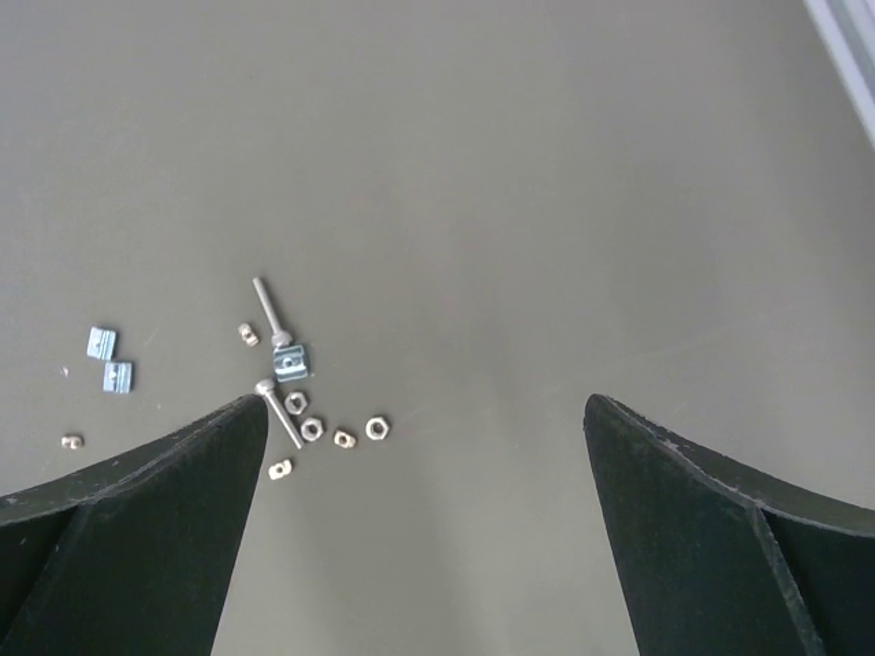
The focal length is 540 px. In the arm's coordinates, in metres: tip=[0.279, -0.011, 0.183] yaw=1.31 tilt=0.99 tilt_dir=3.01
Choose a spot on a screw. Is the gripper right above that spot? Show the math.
Screw: pixel (280, 338)
Where the gripper would land: (485, 396)
Gap right in the image ≈ -0.126 m
Gap up in the image ≈ 0.036 m
Image right, in the arm's axes = (cos(yaw), sin(yaw)) = (cos(1.31), sin(1.31)) = (0.258, 0.966)
Image up, in the arm's axes = (-sin(yaw), cos(yaw)) = (-0.966, 0.258)
Move = gap right * image right + gap up * image up = -0.126 * (0.258, 0.966) + 0.036 * (-0.966, 0.258) = (-0.067, -0.112) m
Target = tip + move = (0.279, -0.011) + (-0.067, -0.112) = (0.212, -0.123) m
Distance to move = sqrt((-0.067)^2 + (-0.112)^2) = 0.131 m
Lined up (within 0.02 m)? 0.131 >= 0.02, so no
